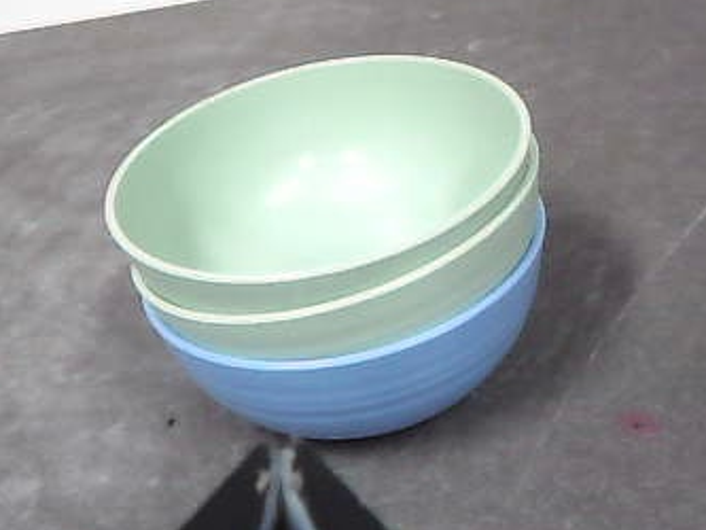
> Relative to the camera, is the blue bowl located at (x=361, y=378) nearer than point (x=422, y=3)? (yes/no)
yes
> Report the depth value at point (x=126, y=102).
62.7 centimeters
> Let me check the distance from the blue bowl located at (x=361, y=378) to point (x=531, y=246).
6.9 centimeters
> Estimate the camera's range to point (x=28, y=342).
40.5 centimeters
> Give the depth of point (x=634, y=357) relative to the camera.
32.4 centimeters
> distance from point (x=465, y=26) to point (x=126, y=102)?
22.5 centimeters
